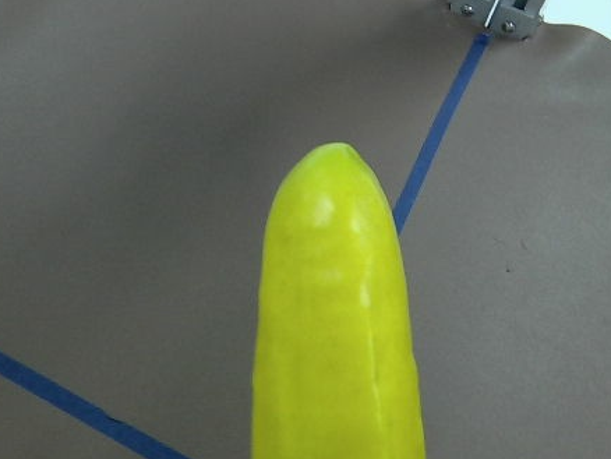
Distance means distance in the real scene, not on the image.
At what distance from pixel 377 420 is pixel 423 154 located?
1.034 feet

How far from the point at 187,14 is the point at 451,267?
0.869 ft

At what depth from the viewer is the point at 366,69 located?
462 mm

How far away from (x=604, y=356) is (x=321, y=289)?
0.290m

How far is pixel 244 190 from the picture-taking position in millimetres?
410

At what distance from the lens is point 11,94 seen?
427 mm

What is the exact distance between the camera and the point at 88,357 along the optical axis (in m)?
0.357

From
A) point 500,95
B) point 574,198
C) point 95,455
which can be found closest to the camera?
point 95,455

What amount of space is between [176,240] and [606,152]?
0.298 metres

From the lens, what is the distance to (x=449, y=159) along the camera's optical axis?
1.421ft

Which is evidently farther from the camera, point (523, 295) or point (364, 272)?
point (523, 295)

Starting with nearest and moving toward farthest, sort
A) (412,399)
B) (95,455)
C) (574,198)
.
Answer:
(412,399)
(95,455)
(574,198)

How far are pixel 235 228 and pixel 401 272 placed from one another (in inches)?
9.40

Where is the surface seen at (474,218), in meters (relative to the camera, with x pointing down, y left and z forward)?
(-0.007, -0.109, 0.416)

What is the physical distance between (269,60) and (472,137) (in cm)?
15.3

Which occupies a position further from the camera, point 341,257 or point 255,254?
point 255,254

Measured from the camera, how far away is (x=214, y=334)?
0.369 meters

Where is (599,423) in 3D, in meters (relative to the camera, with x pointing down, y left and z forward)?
(0.107, -0.162, 0.366)

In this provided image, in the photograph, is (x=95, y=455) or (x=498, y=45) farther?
(x=498, y=45)

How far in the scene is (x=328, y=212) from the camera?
6.50 inches

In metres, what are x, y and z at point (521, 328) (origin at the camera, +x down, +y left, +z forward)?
(0.058, -0.127, 0.386)

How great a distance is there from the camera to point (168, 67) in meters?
0.448

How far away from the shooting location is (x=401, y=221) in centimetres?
41.0
